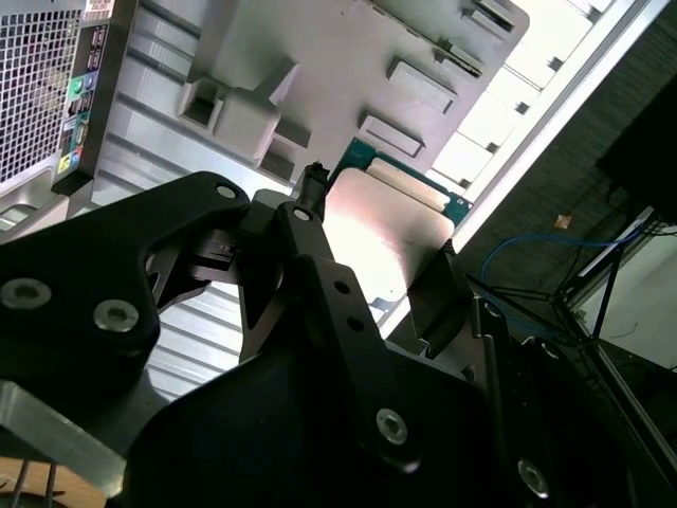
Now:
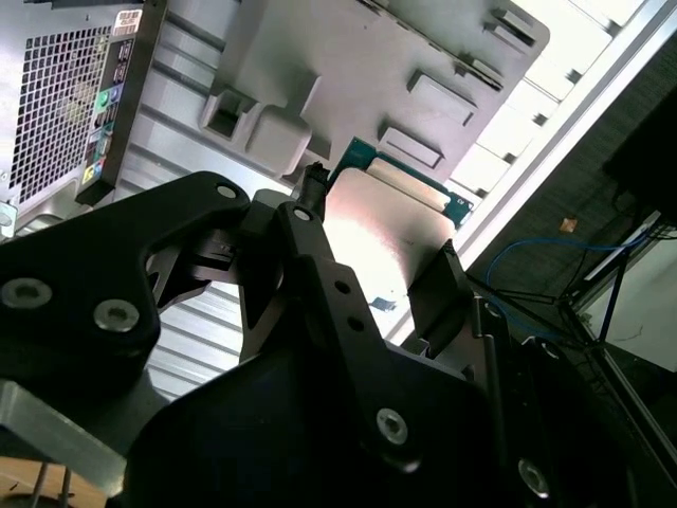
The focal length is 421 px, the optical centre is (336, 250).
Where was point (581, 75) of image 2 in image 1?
[562, 63]
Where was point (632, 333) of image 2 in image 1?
[626, 330]
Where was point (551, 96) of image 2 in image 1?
[532, 84]
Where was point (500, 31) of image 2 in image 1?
[478, 16]
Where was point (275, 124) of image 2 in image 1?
[241, 106]
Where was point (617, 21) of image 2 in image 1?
[597, 7]
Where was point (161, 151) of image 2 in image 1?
[140, 141]
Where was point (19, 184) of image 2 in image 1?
out of view
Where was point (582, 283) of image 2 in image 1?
[576, 279]
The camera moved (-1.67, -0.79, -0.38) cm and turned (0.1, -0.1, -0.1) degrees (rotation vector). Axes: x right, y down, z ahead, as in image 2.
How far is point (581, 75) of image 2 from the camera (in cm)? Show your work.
Match in image 1: (562, 63)
Lens distortion: small
With the camera's turn undone = (562, 63) rotated by (-0.1, 0.1, 0.1) degrees = (563, 64)
Shift in x = 563 - 581 = -18 px
Pixels from centre = 563 - 336 = 227 px
Depth = (focal length · move right - pixels from centre · move ahead) / shift = (421 · (-1.67) - 227 · (-0.38)) / (-18) = (-703.07 - (-86.26)) / (-18) = -616.81 / (-18) = 34.3 cm
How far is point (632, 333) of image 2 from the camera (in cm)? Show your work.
Match in image 1: (626, 330)
Lens distortion: small
With the camera's turn undone = (626, 330) rotated by (-0.1, 0.1, 0.1) degrees = (627, 331)
Shift in x = 627 - 632 = -5 px, too small to triangulate
Estimated depth ≈ 140.9 cm
